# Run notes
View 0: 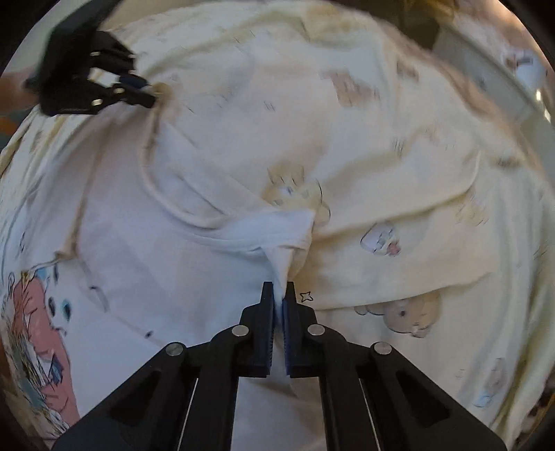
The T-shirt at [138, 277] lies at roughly 14.4 centimetres from the camera.
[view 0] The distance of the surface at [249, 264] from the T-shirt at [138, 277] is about 9.5 centimetres.
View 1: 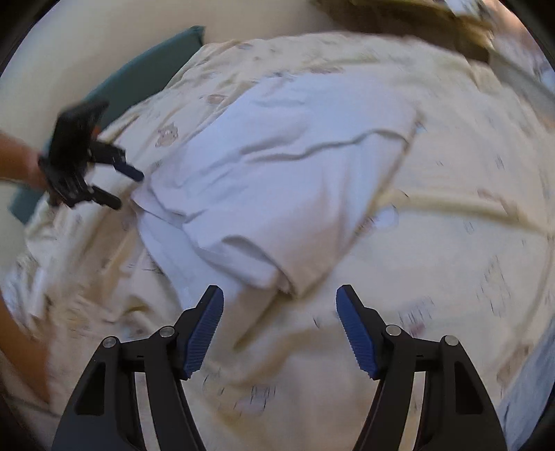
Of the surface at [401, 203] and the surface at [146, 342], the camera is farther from the surface at [401, 203].
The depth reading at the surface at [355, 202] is 16.4 centimetres.
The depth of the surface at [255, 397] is 12.3 centimetres.
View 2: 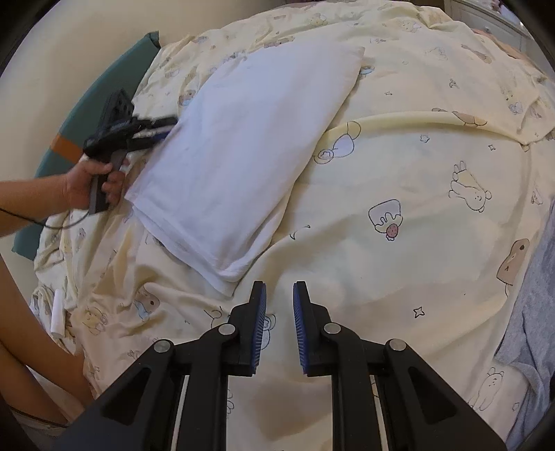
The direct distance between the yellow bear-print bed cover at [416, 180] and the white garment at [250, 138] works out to 15.3 centimetres.
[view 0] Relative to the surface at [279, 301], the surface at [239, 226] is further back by 3.2 centimetres.
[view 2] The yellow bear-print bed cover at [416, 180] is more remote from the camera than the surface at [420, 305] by 2.3 centimetres.
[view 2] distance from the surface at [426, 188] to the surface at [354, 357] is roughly 13.6 centimetres
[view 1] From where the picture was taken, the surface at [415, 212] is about 15.1 centimetres away.
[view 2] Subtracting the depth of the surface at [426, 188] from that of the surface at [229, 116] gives 8.1 centimetres.
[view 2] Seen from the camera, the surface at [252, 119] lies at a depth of 19.7 centimetres.
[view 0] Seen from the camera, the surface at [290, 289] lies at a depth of 10.9 centimetres.
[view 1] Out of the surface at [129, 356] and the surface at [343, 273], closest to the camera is the surface at [129, 356].
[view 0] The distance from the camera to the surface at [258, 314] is 9.0 centimetres.
